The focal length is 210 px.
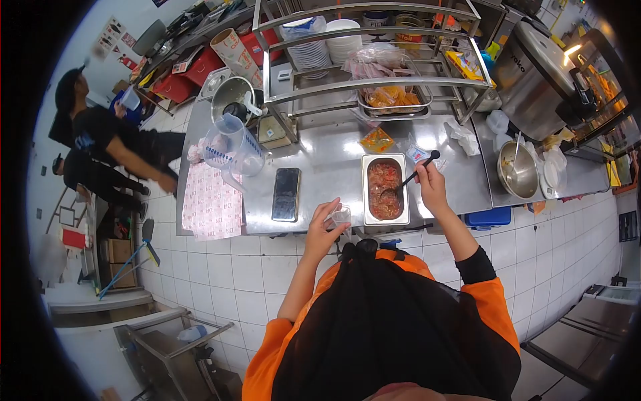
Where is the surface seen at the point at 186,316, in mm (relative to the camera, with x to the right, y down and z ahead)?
(-1656, 1261, 1460)

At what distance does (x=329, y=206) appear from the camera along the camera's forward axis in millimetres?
450

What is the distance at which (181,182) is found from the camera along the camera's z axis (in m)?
0.672

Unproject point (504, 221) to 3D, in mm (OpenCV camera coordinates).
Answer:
(867, 117, 820)

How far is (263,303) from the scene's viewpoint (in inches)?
54.26

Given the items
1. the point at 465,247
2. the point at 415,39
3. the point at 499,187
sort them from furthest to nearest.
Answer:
1. the point at 415,39
2. the point at 499,187
3. the point at 465,247

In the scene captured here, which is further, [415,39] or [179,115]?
[179,115]

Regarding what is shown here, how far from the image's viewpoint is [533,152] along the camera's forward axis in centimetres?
50.1

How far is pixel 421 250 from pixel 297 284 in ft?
3.758

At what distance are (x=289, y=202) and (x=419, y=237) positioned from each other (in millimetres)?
1059

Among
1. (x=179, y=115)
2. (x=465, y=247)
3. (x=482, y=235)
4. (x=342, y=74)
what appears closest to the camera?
(x=465, y=247)

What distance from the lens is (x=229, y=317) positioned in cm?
142.3

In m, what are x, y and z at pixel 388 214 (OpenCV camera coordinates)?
(0.121, 0.038, 0.506)

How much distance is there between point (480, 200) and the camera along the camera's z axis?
541 mm

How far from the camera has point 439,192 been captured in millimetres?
391

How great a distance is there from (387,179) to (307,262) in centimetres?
28.6

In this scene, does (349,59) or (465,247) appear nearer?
(465,247)

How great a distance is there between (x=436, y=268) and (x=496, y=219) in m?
0.675

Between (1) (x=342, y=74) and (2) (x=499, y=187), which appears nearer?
(2) (x=499, y=187)

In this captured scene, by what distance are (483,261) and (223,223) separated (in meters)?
0.765

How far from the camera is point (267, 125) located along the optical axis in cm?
59.7

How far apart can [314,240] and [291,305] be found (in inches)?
6.59

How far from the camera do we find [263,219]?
1.979 feet
